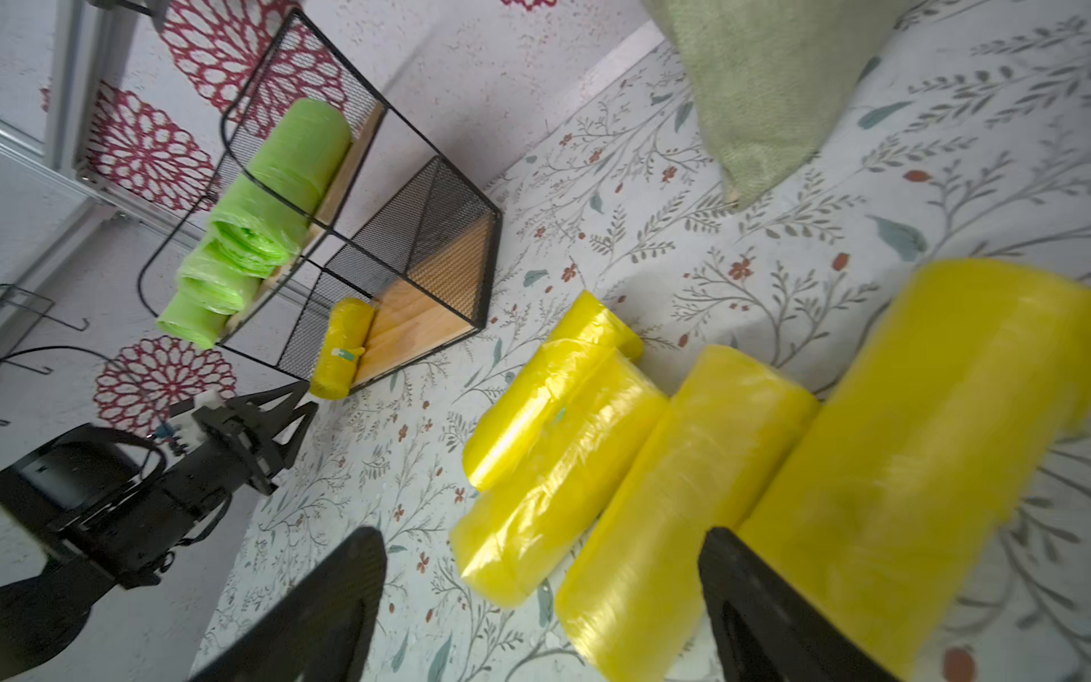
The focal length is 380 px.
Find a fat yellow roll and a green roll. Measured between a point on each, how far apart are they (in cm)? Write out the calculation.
Fat yellow roll: pixel (588, 332), depth ≈ 22.9 cm
Green roll: pixel (191, 323), depth ≈ 40.4 cm
Gap across the image ≈ 40.0 cm
Depth gap = 40.4 − 22.9 = 17.5 cm
Total distance = √(gap across the image² + depth gap²) = √(40.0² + 17.5²) = 43.7 cm
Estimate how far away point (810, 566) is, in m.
0.119
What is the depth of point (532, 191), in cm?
45.6
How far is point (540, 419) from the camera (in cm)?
22.9
